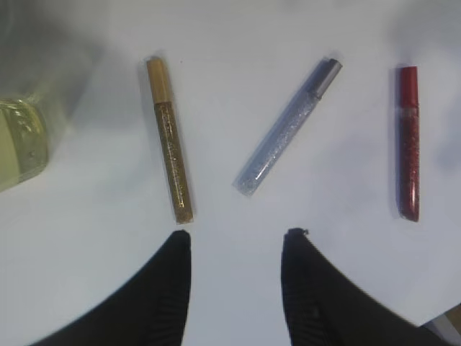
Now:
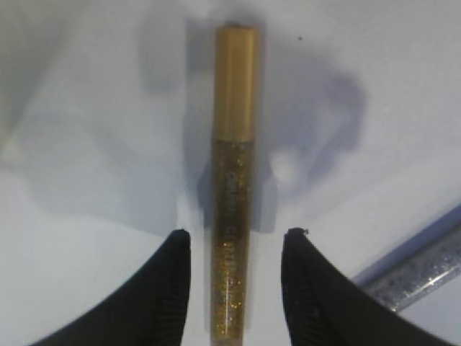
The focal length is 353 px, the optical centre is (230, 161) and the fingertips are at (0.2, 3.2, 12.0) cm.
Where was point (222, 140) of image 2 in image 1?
[158, 103]
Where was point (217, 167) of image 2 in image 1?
[157, 115]
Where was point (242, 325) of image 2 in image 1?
[189, 202]
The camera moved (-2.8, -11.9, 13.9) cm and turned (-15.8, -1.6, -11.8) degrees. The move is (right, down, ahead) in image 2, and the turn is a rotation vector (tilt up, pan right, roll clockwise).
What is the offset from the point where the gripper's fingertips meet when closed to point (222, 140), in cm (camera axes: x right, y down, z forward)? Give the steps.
Same point in image 1: (158, 103)
Lens distortion: small
With the camera's turn undone = (158, 103) rotated by (15.8, 1.6, 11.8) degrees = (187, -18)
Disparity in y = -18 − 140 = -158 px
Pixels from centre = -18 − 161 = -179 px
Depth = (focal length × move down − pixels from centre × move ahead) / disparity = (353 × (-11.9) − (-179) × 13.9) / (-158) = (-4200.7 − (-2488.1)) / (-158) = -1712.6 / (-158) = 10.8 cm
Right of the camera = (x − centre x) × depth / focal length = (222 − 230) × 10.8 / 353 = -0.2 cm
Down from the camera = (y − centre y) × depth / focal length = (140 − 161) × 10.8 / 353 = -0.6 cm
From the fingertips = (right, down, depth) − fingertips = (-0.2, -0.6, 10.8) − (0.2, 3.2, 12.0) = (-0.4, -3.8, -1.2) cm
Would closing now pinch that exact spot? no
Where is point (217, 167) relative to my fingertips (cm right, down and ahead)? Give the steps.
Same point in image 1: (157, 115)
Lens distortion: small
With the camera's turn undone = (157, 115) rotated by (15.8, 1.6, 11.8) degrees = (184, -4)
Disparity in y = -4 − 167 = -171 px
Pixels from centre = -4 − 161 = -165 px
Depth = (focal length × move down − pixels from centre × move ahead) / disparity = (353 × (-11.9) − (-165) × 13.9) / (-171) = (-4200.7 − (-2293.5)) / (-171) = -1907.2 / (-171) = 11.2 cm
Right of the camera = (x − centre x) × depth / focal length = (217 − 230) × 11.2 / 353 = -0.4 cm
Down from the camera = (y − centre y) × depth / focal length = (167 − 161) × 11.2 / 353 = 0.2 cm
From the fingertips = (right, down, depth) − fingertips = (-0.4, 0.2, 11.2) − (0.2, 3.2, 12.0) = (-0.6, -3.0, -0.8) cm
Would closing now pinch that exact spot? no
